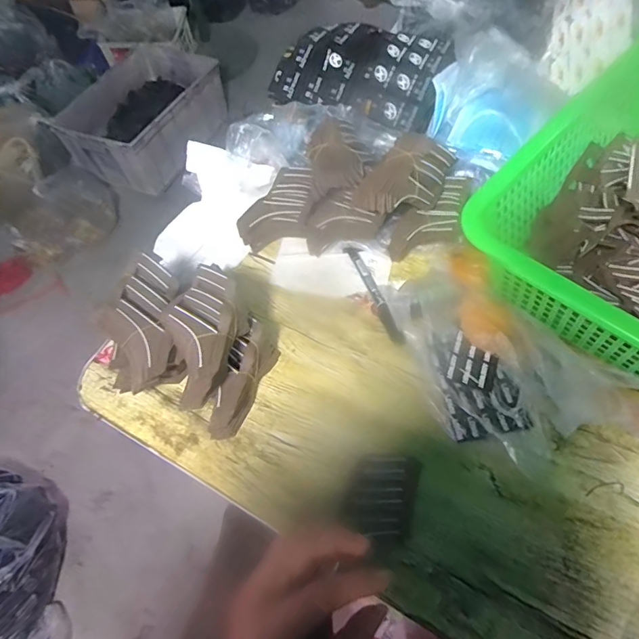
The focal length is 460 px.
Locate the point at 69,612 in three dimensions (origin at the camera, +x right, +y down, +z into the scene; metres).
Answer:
(-0.534, 0.625, 0.985)

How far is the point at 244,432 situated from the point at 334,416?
0.09 metres

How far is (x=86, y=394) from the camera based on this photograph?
45.8cm

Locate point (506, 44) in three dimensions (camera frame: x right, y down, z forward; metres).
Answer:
(0.237, -0.348, 0.583)

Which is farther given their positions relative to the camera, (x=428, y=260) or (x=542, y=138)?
(x=428, y=260)

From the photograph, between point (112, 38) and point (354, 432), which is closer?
point (354, 432)

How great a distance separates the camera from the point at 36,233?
144.5 cm

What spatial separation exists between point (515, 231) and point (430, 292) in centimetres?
9.7

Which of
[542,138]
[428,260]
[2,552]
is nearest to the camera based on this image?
[542,138]

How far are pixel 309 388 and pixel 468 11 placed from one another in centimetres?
59.5

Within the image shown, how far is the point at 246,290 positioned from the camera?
504 millimetres

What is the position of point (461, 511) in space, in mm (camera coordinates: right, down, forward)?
(119, 160, 384)

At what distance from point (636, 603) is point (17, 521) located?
105.4cm

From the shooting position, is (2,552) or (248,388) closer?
(248,388)

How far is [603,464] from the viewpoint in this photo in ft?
1.31

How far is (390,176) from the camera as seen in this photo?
1.464 feet

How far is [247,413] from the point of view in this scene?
43.7 centimetres

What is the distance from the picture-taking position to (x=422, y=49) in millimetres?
553

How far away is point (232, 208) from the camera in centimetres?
52.1

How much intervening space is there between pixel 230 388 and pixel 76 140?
4.702 ft

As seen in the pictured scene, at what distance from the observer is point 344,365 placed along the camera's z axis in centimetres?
46.0

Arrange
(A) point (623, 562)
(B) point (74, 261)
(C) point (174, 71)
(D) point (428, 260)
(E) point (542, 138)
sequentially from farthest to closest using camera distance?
(C) point (174, 71) > (B) point (74, 261) > (D) point (428, 260) > (E) point (542, 138) > (A) point (623, 562)

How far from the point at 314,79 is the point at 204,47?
1.71 meters
